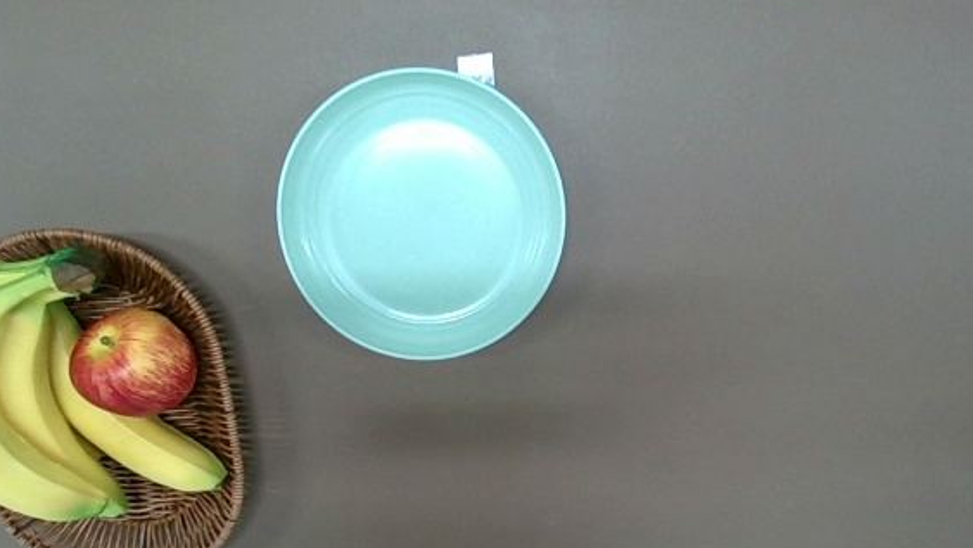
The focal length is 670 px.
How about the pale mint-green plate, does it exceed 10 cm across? Yes
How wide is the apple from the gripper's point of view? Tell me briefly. Maybe 7.5 cm.
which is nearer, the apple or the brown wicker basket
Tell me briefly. The apple is in front.
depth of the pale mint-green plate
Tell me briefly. 47.9 cm or so.
